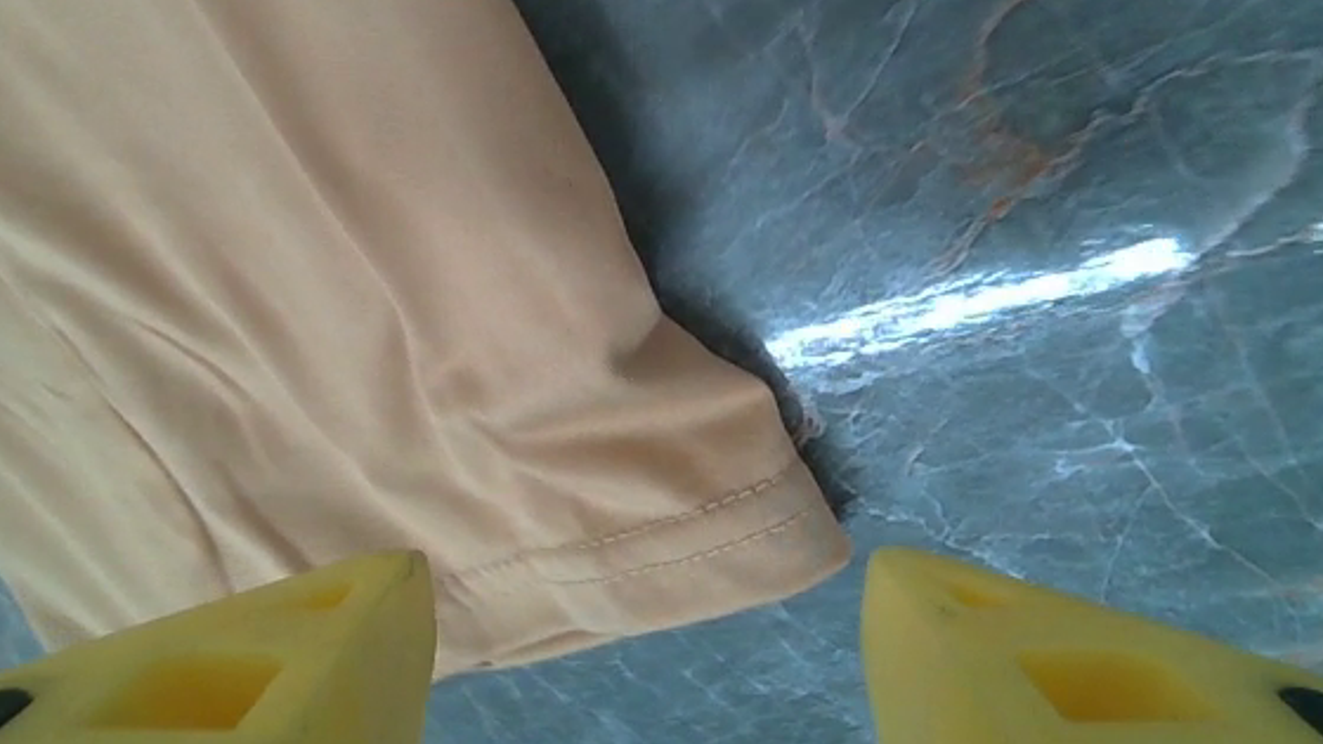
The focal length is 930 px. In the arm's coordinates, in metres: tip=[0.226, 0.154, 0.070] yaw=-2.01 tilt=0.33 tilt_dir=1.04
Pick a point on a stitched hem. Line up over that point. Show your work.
Stitched hem: at (660, 537)
Where the gripper would land: (765, 331)
Offset right in the image ≈ -0.014 m
Offset up in the image ≈ -0.036 m
Image right, in the arm's axes = (cos(yaw), sin(yaw)) = (cos(-2.01), sin(-2.01)) = (-0.425, -0.905)
Image up, in the arm's axes = (-sin(yaw), cos(yaw)) = (0.905, -0.425)
Move = offset right × image right + offset up × image up = -0.014 × (-0.425, -0.905) + (-0.036) × (0.905, -0.425) = (-0.027, 0.028) m
Goal = tip + move = (0.226, 0.154) + (-0.027, 0.028) = (0.199, 0.182) m
Length of the move = √((-0.027)² + 0.028²) = 0.039 m
Lined up before the move (within 0.02 m)? 0.039 ≥ 0.02, so no
